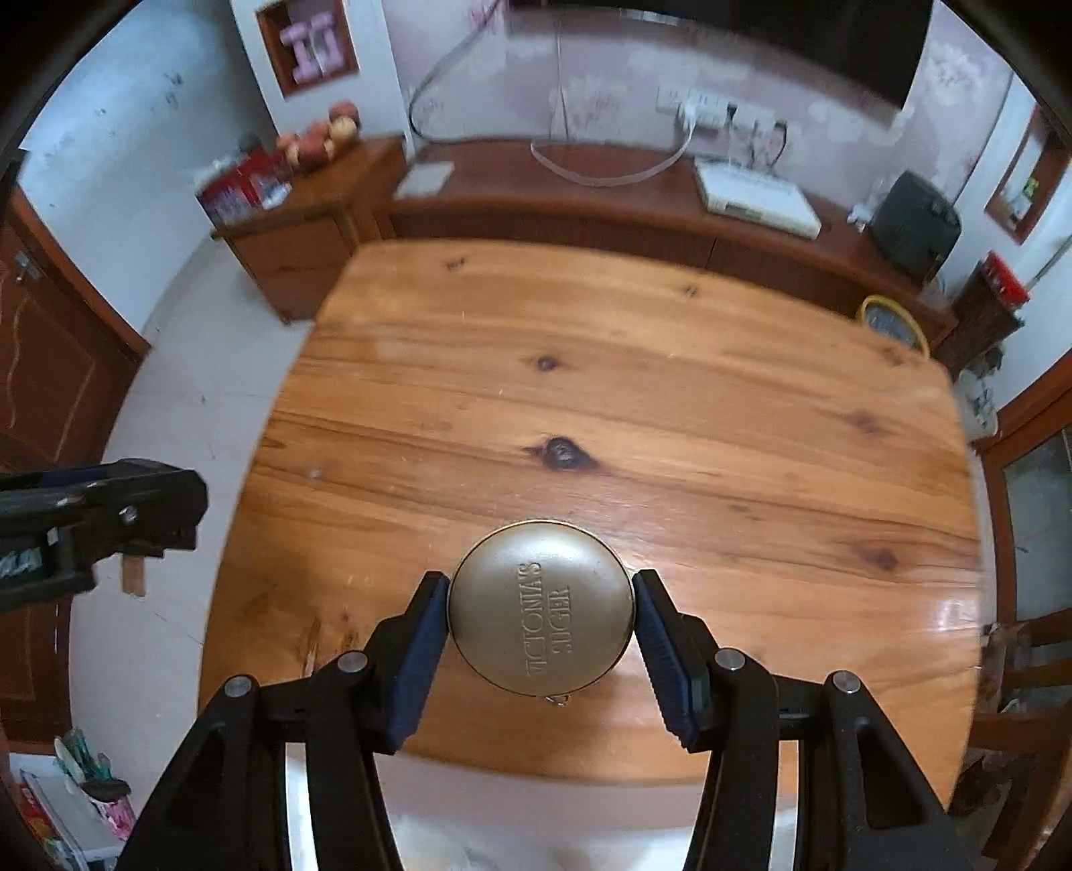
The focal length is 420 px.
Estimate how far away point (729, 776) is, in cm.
4.1
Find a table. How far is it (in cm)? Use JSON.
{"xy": [604, 403], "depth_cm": 26.4}
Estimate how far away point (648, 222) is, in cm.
79.3
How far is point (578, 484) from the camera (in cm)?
24.4
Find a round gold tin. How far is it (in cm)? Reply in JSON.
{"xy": [542, 606], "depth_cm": 8.8}
